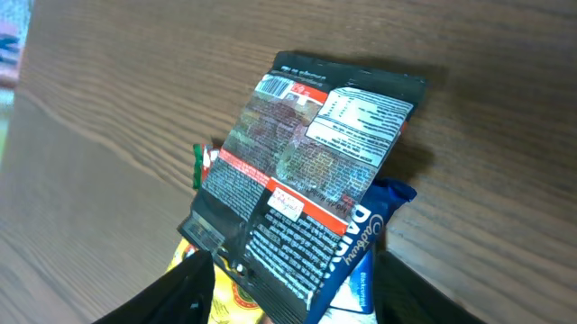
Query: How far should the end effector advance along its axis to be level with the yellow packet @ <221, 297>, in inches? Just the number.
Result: 2.6
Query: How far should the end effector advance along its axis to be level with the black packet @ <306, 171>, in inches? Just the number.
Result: 3.4
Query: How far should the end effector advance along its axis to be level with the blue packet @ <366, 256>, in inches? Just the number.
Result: 2.4
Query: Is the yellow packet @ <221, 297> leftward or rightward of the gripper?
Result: left
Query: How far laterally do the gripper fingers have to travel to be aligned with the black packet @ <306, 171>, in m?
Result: right 0.010
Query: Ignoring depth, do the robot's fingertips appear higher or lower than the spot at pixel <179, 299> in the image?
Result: higher
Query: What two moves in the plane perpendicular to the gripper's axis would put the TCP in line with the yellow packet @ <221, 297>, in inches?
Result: left 1.8 / down 3.8
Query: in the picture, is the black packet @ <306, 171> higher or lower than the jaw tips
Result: higher
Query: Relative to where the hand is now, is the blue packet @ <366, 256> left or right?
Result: right
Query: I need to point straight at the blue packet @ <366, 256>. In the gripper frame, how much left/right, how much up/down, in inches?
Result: right 1.8 / down 2.1
